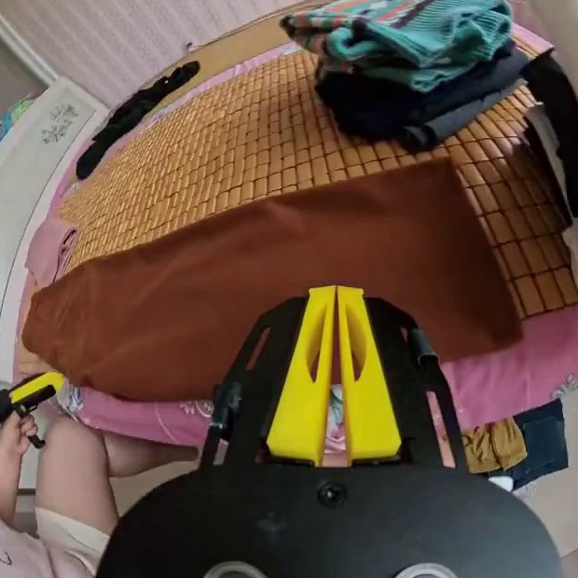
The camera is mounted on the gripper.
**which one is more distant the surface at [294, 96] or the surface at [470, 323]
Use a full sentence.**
Between the surface at [294, 96] and the surface at [470, 323], the greater distance from the camera belongs to the surface at [294, 96].

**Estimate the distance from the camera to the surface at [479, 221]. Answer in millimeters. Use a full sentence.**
Looking through the camera, the surface at [479, 221] is about 208 mm away.

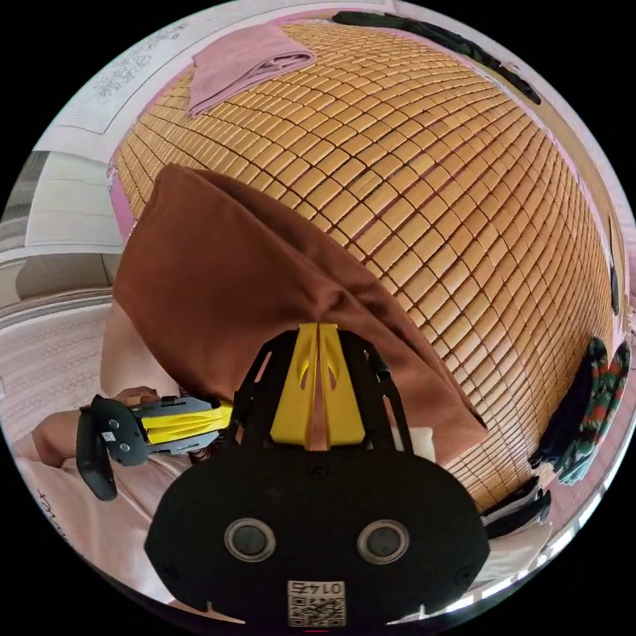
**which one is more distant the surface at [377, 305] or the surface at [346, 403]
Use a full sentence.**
Between the surface at [377, 305] and the surface at [346, 403], the greater distance from the camera belongs to the surface at [377, 305].

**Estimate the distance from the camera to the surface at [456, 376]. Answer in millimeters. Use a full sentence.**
Looking through the camera, the surface at [456, 376] is about 179 mm away.

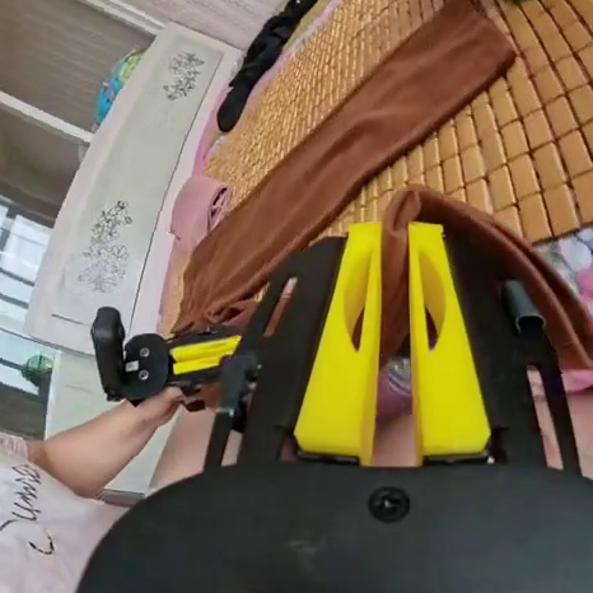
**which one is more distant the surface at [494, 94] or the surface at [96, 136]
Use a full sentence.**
Between the surface at [494, 94] and the surface at [96, 136], the greater distance from the camera belongs to the surface at [96, 136].

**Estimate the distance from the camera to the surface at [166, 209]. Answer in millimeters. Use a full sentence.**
Looking through the camera, the surface at [166, 209] is about 1503 mm away.

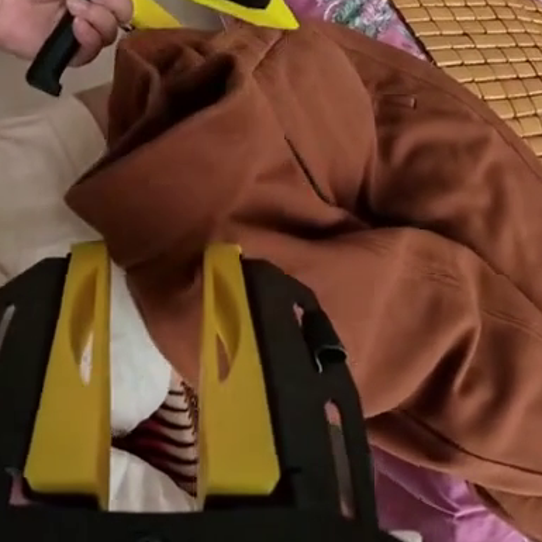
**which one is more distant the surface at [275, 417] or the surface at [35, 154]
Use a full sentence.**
Between the surface at [275, 417] and the surface at [35, 154], the greater distance from the camera belongs to the surface at [35, 154].

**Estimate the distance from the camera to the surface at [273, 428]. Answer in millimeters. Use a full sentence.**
Looking through the camera, the surface at [273, 428] is about 72 mm away.

